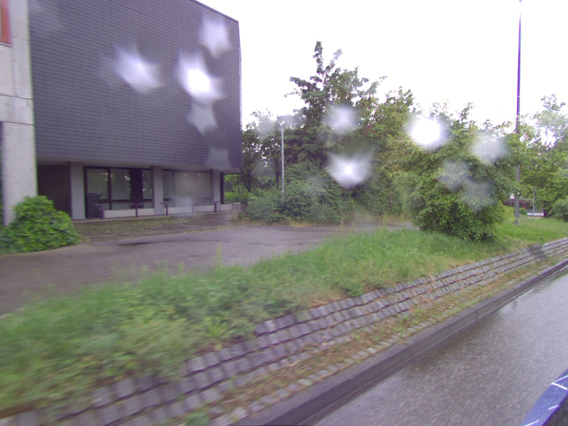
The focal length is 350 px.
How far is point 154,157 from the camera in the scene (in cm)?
1548

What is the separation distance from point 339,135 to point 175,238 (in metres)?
10.2

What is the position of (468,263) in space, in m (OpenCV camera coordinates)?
(3.47, 0.91, 6.66)

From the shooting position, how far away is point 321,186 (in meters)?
14.8

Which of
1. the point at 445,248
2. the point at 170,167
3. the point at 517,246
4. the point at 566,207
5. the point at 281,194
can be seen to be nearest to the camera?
the point at 445,248

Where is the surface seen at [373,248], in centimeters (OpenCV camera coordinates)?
(148, 57, 585)

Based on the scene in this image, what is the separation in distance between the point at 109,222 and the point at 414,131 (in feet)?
36.1

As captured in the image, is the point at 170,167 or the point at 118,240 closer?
the point at 118,240

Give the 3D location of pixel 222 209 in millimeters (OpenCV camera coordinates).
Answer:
(-3653, -184, 20794)

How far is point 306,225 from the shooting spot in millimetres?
13146

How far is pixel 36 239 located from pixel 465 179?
9459 millimetres

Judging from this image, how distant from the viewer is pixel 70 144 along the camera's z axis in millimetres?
12885

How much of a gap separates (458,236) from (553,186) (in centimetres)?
4315

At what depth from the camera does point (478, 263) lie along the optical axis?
6.91m

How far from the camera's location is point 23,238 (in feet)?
22.4

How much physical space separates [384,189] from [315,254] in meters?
15.3

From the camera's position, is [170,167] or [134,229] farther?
[170,167]

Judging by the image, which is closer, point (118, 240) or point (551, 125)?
point (118, 240)

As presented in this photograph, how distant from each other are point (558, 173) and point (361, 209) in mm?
39452

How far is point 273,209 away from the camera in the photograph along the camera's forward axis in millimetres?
13417

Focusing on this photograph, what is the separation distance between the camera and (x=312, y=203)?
44.7 feet

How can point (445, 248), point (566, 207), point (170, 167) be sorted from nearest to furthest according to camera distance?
point (445, 248), point (170, 167), point (566, 207)

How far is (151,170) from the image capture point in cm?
1768
